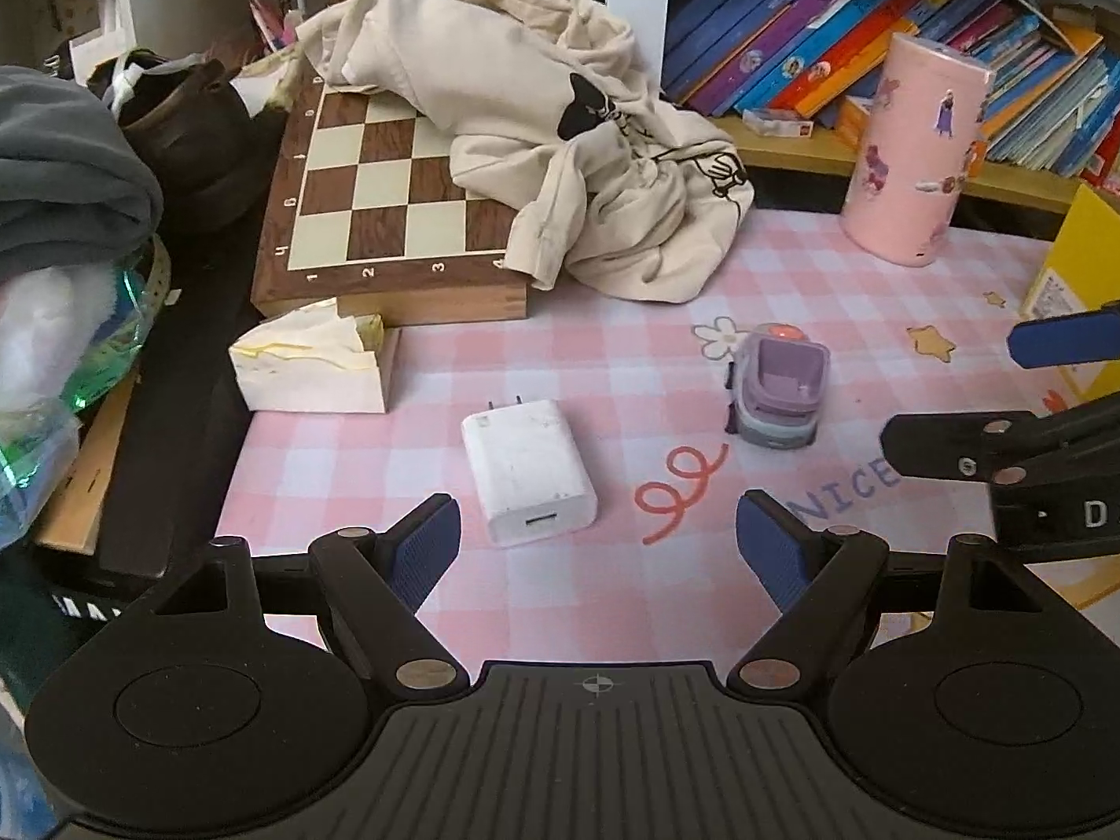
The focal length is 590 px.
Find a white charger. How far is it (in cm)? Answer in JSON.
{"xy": [529, 479], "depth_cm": 22.0}
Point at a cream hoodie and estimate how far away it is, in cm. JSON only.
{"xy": [568, 133], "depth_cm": 29.8}
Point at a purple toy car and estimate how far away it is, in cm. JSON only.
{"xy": [776, 397], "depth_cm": 24.5}
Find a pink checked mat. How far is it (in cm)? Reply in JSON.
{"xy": [600, 597], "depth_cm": 21.2}
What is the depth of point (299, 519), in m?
0.23
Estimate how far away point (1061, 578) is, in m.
0.21
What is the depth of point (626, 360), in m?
0.31
